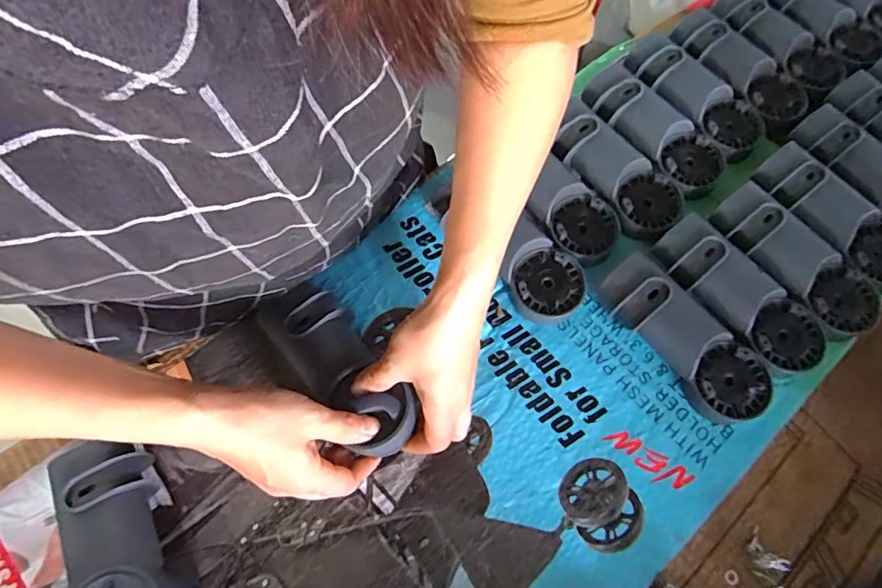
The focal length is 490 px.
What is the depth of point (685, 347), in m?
0.394
